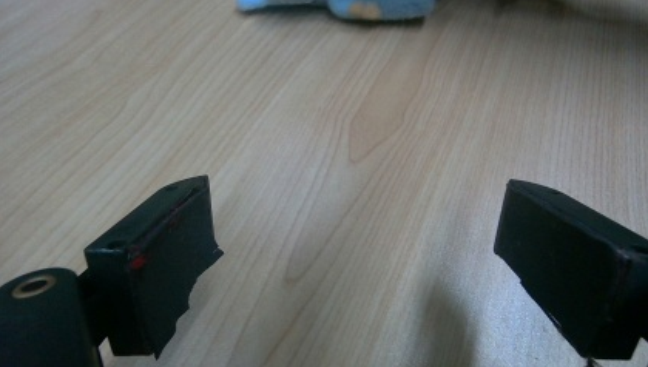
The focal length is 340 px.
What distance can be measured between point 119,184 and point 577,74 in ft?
0.76

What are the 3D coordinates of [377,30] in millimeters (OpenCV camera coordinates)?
(32, -93, 203)

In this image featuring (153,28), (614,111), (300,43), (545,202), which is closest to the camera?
(545,202)

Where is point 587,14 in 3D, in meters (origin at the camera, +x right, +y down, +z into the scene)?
(0.158, -0.102, 0.200)

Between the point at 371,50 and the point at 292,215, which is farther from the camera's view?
the point at 371,50

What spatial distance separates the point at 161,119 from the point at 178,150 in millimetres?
26

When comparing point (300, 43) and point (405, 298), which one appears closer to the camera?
point (405, 298)

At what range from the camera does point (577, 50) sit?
182 millimetres

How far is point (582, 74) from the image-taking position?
0.559 feet

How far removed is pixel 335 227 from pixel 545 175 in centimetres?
9.0

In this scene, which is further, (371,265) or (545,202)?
(371,265)

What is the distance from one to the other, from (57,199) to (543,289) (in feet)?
0.60

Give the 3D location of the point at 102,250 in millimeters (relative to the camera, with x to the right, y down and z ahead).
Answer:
(-40, 12, 60)

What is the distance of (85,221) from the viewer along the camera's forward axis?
0.14 metres

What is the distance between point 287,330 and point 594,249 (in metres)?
0.09

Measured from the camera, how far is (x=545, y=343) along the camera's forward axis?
10.3 cm

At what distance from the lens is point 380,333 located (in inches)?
4.25

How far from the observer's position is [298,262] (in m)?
0.12

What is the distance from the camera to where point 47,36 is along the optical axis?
0.23 metres

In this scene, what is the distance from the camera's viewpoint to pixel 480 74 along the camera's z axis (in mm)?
175

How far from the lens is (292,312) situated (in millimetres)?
114

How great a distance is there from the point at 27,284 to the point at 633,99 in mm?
232

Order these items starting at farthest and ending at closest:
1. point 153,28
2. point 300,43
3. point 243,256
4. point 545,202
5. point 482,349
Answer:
point 153,28 > point 300,43 > point 243,256 > point 482,349 > point 545,202
